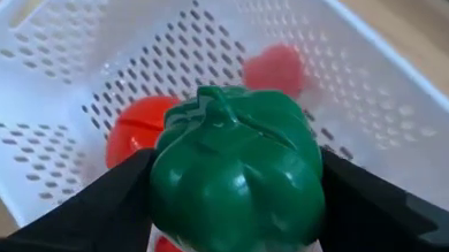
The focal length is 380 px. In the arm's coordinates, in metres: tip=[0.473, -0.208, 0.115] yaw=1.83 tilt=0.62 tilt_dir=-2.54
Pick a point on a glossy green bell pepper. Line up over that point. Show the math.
Glossy green bell pepper: pixel (237, 185)
Spot straight below the gripper: (235, 162)
Error right in the picture ≈ 0.005 m
Error up in the picture ≈ -0.006 m
Picture right, in the arm's axes = (cos(yaw), sin(yaw)) = (cos(1.83), sin(1.83)) = (-0.256, 0.967)
Picture up, in the arm's axes = (-sin(yaw), cos(yaw)) = (-0.967, -0.256)
Move = error right * picture right + error up * picture up = 0.005 * (-0.256, 0.967) + (-0.006) * (-0.967, -0.256) = (0.005, 0.006) m
New position = tip + move = (0.473, -0.208) + (0.005, 0.006) = (0.478, -0.202) m
Length of the move = sqrt(0.005^2 + 0.006^2) = 0.008 m
Lined up to begin with (within 0.02 m)? 0.008 < 0.02, so yes
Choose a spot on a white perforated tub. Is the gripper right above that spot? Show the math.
White perforated tub: pixel (53, 47)
Spot straight below the gripper: (235, 162)
Error right in the picture ≈ -0.108 m
Error up in the picture ≈ 0.067 m
Picture right, in the arm's axes = (cos(yaw), sin(yaw)) = (cos(1.83), sin(1.83)) = (-0.256, 0.967)
Picture up, in the arm's axes = (-sin(yaw), cos(yaw)) = (-0.967, -0.256)
Move = error right * picture right + error up * picture up = -0.108 * (-0.256, 0.967) + 0.067 * (-0.967, -0.256) = (-0.037, -0.122) m
New position = tip + move = (0.473, -0.208) + (-0.037, -0.122) = (0.436, -0.330) m
Length of the move = sqrt((-0.037)^2 + (-0.122)^2) = 0.127 m
Lined up (within 0.02 m)? 0.127 >= 0.02, so no
